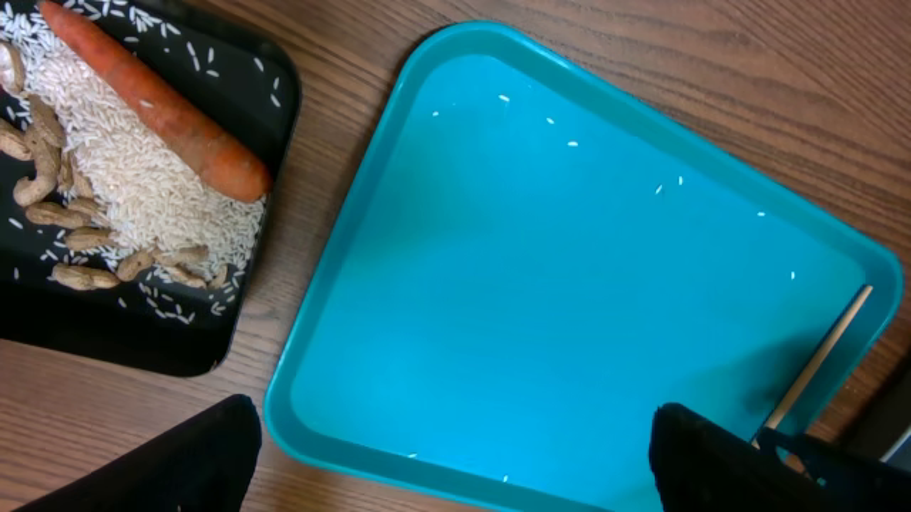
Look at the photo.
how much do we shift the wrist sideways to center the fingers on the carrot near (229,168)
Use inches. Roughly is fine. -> Left: 4 in.
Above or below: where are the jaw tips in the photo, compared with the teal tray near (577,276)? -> Below.
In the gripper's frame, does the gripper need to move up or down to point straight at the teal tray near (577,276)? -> Down.
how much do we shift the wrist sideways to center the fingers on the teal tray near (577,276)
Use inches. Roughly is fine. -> Right: 3 in.
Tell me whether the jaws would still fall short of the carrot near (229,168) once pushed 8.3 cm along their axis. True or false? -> True.
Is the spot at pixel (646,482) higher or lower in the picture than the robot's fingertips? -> Lower.
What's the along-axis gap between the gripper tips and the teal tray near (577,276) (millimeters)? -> 209 mm.
